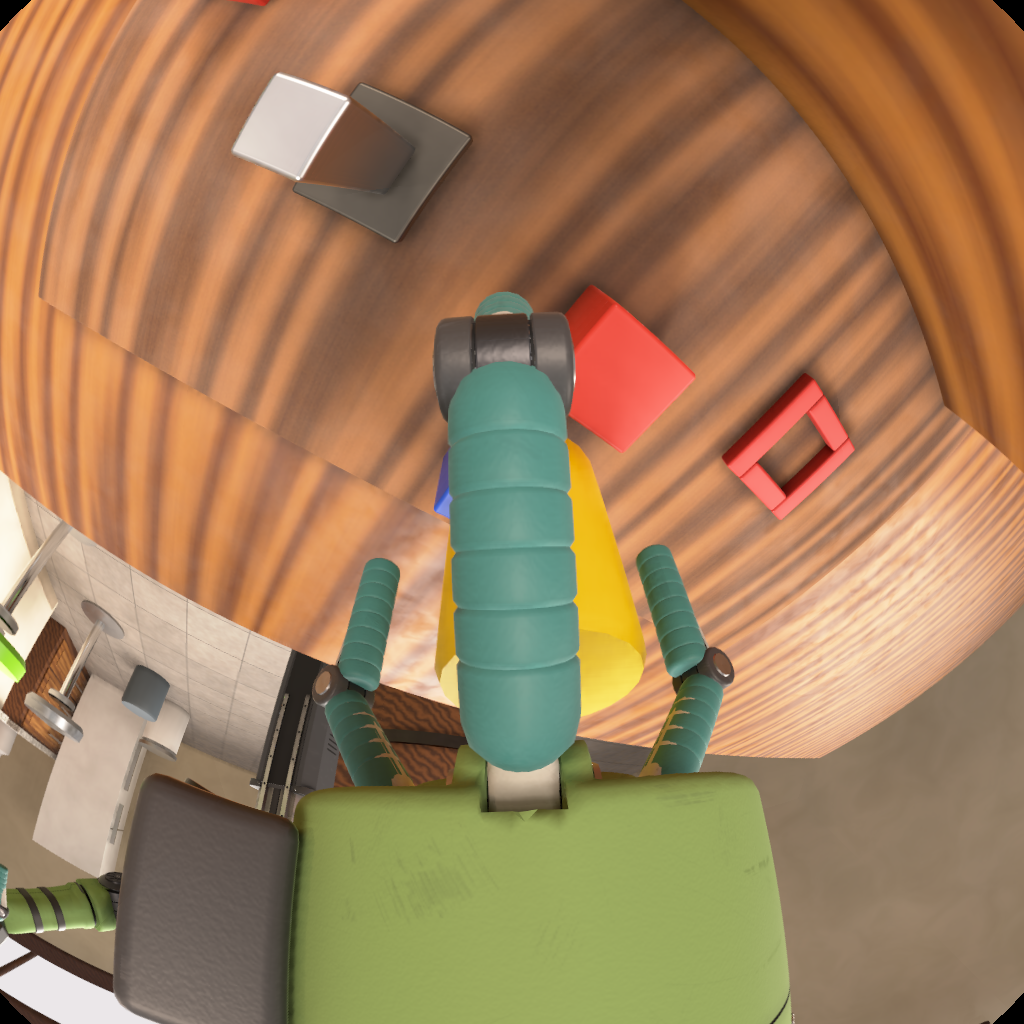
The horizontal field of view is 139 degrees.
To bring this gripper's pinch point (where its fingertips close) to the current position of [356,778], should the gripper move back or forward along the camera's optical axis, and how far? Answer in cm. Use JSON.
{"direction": "back", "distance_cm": 4.9}

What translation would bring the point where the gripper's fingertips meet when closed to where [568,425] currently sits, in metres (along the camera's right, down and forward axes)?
(0.031, -0.045, 0.100)

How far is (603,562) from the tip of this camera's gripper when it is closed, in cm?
3.4

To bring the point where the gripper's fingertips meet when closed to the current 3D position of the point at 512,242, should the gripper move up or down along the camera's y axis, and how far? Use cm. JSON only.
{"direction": "up", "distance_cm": 12.1}

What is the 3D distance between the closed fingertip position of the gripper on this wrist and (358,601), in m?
0.062

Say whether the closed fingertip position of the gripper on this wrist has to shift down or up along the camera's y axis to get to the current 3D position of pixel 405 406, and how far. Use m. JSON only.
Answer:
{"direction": "up", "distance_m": 0.054}

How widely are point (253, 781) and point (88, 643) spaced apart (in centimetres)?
237.3

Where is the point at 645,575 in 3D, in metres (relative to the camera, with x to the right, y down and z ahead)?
(0.046, 0.022, 0.141)

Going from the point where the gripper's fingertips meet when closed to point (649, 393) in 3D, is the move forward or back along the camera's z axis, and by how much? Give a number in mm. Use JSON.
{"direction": "forward", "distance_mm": 35}

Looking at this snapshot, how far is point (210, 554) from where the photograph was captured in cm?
31.5

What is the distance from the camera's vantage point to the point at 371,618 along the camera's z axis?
0.421ft

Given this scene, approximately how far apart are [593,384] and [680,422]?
9.4 cm

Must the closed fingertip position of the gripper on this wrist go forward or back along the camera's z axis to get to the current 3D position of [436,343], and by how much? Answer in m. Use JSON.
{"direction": "back", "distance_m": 0.088}

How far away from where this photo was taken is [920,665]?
63.3 cm

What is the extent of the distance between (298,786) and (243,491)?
0.637 m

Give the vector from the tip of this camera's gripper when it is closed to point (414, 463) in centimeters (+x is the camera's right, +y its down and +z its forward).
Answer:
(-5.8, -2.5, 11.2)

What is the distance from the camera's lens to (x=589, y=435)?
0.237 meters

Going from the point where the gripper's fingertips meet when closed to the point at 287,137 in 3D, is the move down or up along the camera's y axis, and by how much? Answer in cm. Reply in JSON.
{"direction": "up", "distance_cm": 8.7}

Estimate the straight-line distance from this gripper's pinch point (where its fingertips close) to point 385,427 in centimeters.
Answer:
12.8

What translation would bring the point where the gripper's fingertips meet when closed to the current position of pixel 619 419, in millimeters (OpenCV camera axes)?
(46, -36, 43)
